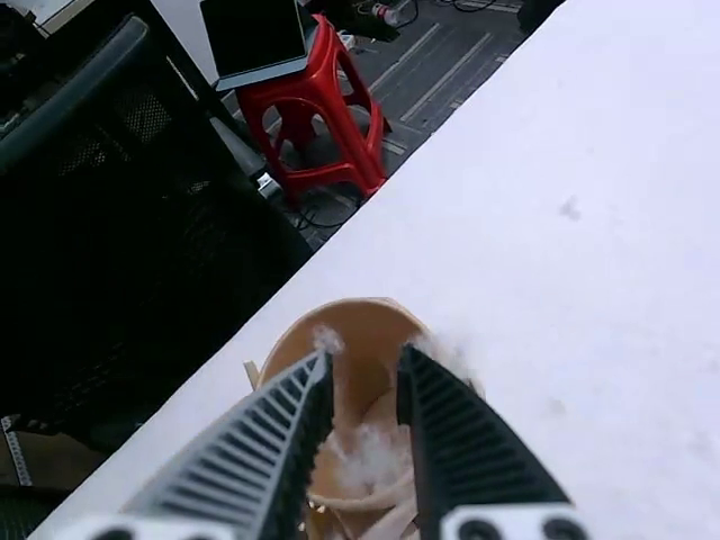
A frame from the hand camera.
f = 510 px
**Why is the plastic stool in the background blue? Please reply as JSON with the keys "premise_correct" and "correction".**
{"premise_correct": false, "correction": "The plastic stool is red, not blue."}

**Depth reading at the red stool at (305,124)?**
~1544 millimetres.

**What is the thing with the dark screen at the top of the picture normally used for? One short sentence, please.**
It looks like a laptop, which is normally used for computing tasks such as typing, browsing or running programs.

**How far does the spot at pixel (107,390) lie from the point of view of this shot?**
~693 millimetres.

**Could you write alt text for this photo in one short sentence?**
A gripper reaches toward a tan, round, open container on a white surface, with a workspace in the background.

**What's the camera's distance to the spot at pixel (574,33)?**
~510 millimetres.

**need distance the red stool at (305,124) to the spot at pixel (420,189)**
~1160 millimetres.

